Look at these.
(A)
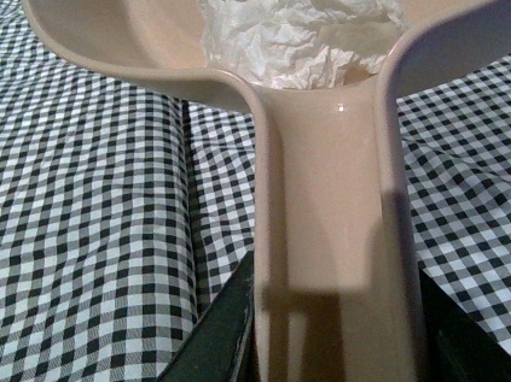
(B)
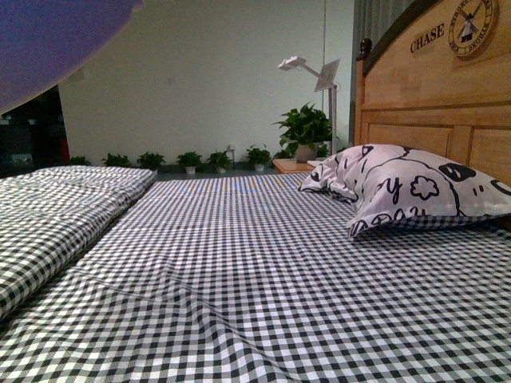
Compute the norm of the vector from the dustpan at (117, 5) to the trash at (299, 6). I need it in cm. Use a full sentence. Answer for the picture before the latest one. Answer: The 3D distance between the dustpan at (117, 5) and the trash at (299, 6) comes to 10.9cm.
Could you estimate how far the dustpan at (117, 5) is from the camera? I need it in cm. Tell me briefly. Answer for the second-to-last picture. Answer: The camera depth at the dustpan at (117, 5) is 21.3cm.
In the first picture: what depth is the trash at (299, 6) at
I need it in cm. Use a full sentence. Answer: Relative to the camera, the trash at (299, 6) sits at a depth of 13.9cm.
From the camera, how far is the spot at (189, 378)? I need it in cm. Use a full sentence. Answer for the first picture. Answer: In camera coordinates, the spot at (189, 378) has a depth of 6.9cm.
